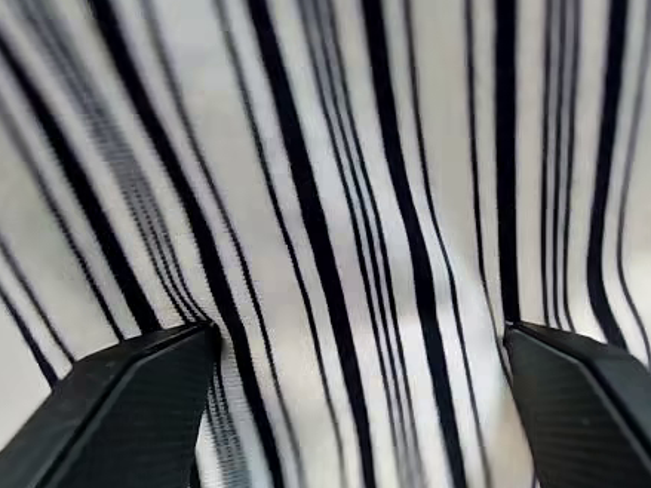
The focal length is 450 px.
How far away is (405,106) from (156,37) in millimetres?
42

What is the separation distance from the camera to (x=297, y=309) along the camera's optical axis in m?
0.097

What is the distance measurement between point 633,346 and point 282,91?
0.304 ft

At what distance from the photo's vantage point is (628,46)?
0.274ft

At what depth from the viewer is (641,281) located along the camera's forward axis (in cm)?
9.5

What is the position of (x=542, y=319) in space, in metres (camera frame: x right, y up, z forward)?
(0.049, -0.017, 0.097)

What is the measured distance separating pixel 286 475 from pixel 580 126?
0.334 ft

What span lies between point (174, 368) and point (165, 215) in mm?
30

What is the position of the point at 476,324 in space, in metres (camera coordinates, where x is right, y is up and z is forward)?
(0.035, -0.018, 0.099)

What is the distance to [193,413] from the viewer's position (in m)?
0.085

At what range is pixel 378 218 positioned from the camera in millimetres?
92

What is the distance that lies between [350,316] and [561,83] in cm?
6.0

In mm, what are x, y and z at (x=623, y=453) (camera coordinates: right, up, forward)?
(40, -28, 54)

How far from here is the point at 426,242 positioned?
9.3cm

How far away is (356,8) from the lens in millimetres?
82

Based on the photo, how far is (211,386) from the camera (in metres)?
0.101

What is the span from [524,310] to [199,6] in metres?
0.085

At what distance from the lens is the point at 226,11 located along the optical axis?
8.1 centimetres
